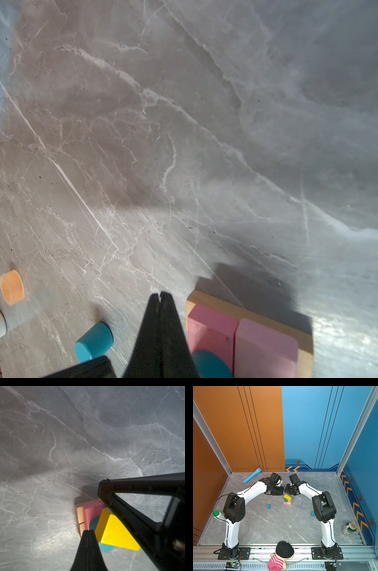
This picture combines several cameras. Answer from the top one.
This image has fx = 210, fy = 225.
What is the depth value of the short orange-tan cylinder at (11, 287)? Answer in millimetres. It's roughly 325 millimetres from the lens.
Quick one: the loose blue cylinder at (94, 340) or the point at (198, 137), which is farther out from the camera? Farther: the loose blue cylinder at (94, 340)
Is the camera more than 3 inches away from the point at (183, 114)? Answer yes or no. Yes
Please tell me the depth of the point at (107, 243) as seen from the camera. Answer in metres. Approximately 0.209 metres.
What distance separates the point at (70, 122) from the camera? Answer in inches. Estimated at 8.2 inches.
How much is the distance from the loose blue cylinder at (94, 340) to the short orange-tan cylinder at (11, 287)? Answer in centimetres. ~23.0 centimetres
